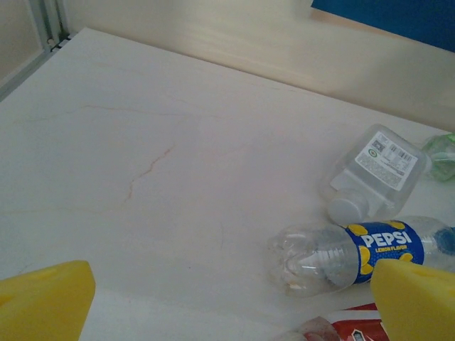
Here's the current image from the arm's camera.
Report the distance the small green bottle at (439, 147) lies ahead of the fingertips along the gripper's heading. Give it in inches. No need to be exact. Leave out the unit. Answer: 12
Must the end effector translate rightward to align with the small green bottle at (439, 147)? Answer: yes
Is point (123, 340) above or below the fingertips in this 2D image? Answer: below
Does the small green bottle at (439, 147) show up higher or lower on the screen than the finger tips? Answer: higher
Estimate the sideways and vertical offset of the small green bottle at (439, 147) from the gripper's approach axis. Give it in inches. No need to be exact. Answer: right by 12 and down by 3
